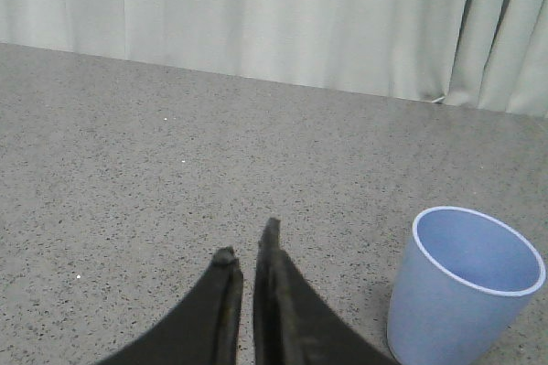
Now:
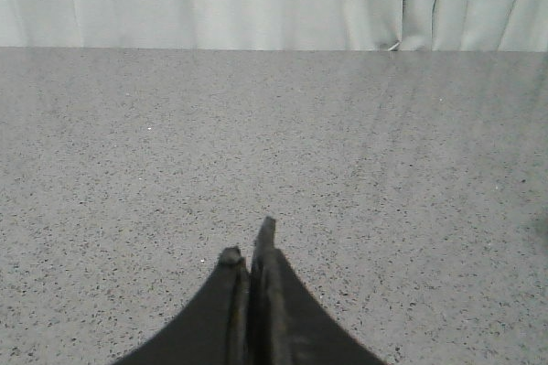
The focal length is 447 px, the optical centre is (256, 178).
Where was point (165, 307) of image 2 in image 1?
hidden
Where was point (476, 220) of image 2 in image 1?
hidden
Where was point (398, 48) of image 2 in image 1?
[442, 102]
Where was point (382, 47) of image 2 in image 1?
[426, 98]
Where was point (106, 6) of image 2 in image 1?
[156, 23]
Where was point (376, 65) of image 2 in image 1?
[418, 116]
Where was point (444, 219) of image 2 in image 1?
hidden
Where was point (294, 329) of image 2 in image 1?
on the gripper
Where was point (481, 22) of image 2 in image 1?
[532, 86]
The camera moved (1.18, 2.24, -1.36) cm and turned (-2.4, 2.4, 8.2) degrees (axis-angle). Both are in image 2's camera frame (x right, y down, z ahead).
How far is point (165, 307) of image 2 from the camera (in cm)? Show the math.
Match in image 1: hidden, so can't triangulate
Estimated depth ≈ 30.6 cm
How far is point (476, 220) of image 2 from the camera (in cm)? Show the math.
Match in image 1: hidden, so can't triangulate
Estimated depth ≈ 39.4 cm
